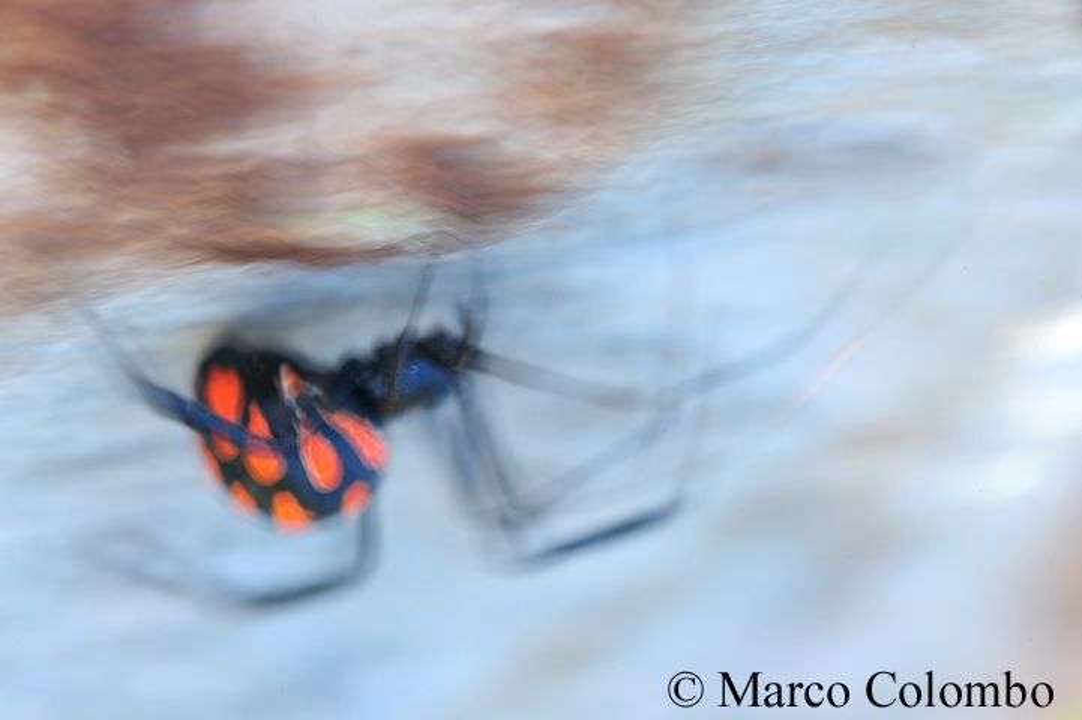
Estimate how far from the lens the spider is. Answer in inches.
4.0 in
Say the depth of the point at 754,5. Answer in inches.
4.0 in
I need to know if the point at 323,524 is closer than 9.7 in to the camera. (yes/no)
Yes
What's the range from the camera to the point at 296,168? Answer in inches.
3.9 in
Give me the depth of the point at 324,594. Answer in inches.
3.9 in
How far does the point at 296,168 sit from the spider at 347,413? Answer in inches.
0.4 in
